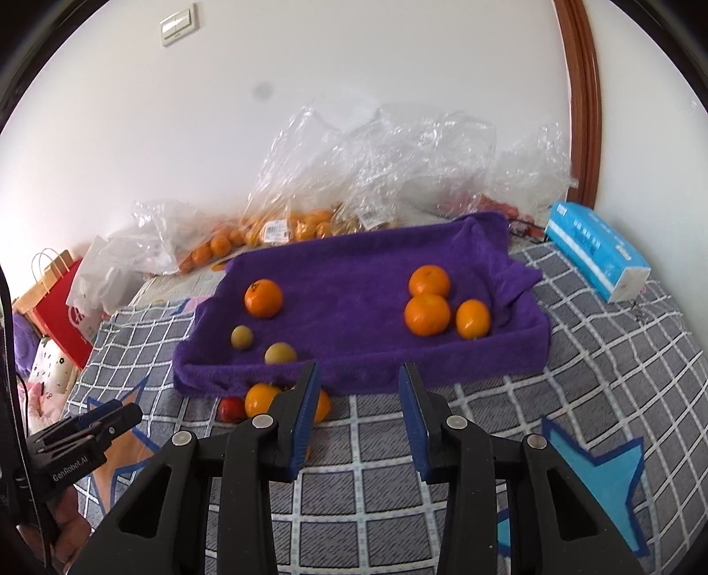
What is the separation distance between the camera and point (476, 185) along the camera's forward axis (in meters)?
0.336

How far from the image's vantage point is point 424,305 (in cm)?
23.4

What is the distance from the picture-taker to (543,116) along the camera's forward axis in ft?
1.198

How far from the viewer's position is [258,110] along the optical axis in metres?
0.375

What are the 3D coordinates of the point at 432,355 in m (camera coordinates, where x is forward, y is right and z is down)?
(0.189, 0.053, 0.039)

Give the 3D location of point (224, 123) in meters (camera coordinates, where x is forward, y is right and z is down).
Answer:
(0.381, -0.252, -0.331)

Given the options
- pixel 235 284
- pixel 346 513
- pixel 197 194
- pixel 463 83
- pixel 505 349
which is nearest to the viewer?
pixel 346 513

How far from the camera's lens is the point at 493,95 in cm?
35.5

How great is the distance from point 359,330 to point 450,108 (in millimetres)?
427

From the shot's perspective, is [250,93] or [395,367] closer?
[395,367]

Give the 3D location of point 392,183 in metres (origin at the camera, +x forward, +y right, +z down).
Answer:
(0.357, 0.046, -0.166)

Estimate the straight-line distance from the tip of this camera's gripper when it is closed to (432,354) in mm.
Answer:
79

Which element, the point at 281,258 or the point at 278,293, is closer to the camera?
the point at 278,293

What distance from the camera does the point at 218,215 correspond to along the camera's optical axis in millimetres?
481

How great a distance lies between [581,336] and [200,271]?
0.546 m

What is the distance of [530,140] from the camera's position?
0.350m

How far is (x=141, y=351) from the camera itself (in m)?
0.280

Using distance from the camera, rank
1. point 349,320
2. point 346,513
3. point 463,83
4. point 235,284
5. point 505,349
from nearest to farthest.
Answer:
point 346,513
point 505,349
point 349,320
point 235,284
point 463,83

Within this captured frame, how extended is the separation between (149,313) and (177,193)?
0.937 feet

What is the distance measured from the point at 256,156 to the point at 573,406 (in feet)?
1.886

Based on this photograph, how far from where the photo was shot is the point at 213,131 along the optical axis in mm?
387

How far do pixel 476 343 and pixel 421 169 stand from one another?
0.844ft

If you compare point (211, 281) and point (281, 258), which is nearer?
point (281, 258)

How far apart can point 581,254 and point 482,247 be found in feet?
0.466

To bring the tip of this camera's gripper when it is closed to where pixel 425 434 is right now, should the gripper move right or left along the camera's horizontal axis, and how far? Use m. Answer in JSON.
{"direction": "right", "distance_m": 0.019}

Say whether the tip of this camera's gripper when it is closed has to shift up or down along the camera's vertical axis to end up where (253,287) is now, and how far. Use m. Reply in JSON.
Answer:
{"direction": "up", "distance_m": 0.051}

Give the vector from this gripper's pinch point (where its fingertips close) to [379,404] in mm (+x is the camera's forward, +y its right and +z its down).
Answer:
(74, 14, 44)
